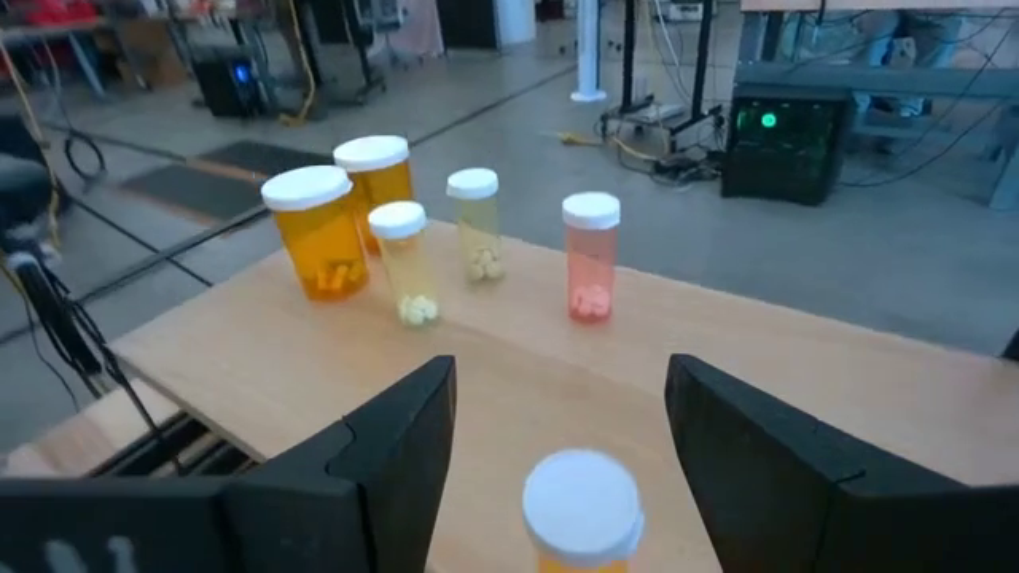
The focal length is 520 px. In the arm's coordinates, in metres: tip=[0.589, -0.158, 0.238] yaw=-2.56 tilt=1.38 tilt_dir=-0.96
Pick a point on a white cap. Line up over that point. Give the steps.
White cap: pixel (581, 495)
Going straight down, the gripper lands at: (576, 464)
Offset right in the picture ≈ 0.000 m
Offset up in the picture ≈ -0.009 m
Picture right, in the arm's axes = (cos(yaw), sin(yaw)) = (cos(-2.56), sin(-2.56)) = (-0.836, -0.549)
Picture up, in the arm's axes = (-sin(yaw), cos(yaw)) = (0.549, -0.836)
Move = offset right × picture right + offset up × picture up = 0.000 × (-0.836, -0.549) + (-0.009) × (0.549, -0.836) = (-0.005, 0.008) m
Goal = tip + move = (0.589, -0.158) + (-0.005, 0.008) = (0.584, -0.150) m
Length of the move = √((-0.005)² + 0.008²) = 0.009 m
Already lined up (within 0.02 m)? 0.009 < 0.02, so yes
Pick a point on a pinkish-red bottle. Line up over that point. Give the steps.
Pinkish-red bottle: pixel (589, 207)
Going straight down, the gripper lands at: (576, 464)
Offset right in the picture ≈ 0.020 m
Offset up in the picture ≈ 0.139 m
Picture right, in the arm's axes = (cos(yaw), sin(yaw)) = (cos(-2.56), sin(-2.56)) = (-0.836, -0.549)
Picture up, in the arm's axes = (-sin(yaw), cos(yaw)) = (0.549, -0.836)
Move = offset right × picture right + offset up × picture up = 0.020 × (-0.836, -0.549) + 0.139 × (0.549, -0.836) = (0.060, -0.127) m
Goal = tip + move = (0.589, -0.158) + (0.060, -0.127) = (0.649, -0.285) m
Length of the move = √(0.060² + (-0.127)²) = 0.140 m
Already lined up (within 0.02 m)? 0.140 ≥ 0.02, so no
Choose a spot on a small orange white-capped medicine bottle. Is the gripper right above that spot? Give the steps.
Small orange white-capped medicine bottle: pixel (306, 196)
Going straight down, the gripper lands at: (576, 464)
Offset right in the picture ≈ -0.121 m
Offset up in the picture ≈ 0.168 m
Picture right, in the arm's axes = (cos(yaw), sin(yaw)) = (cos(-2.56), sin(-2.56)) = (-0.836, -0.549)
Picture up, in the arm's axes = (-sin(yaw), cos(yaw)) = (0.549, -0.836)
Move = offset right × picture right + offset up × picture up = -0.121 × (-0.836, -0.549) + 0.168 × (0.549, -0.836) = (0.193, -0.074) m
Goal = tip + move = (0.589, -0.158) + (0.193, -0.074) = (0.782, -0.232) m
Length of the move = √(0.193² + (-0.074)²) = 0.207 m
Lined up (within 0.02 m)? 0.207 ≥ 0.02, so no
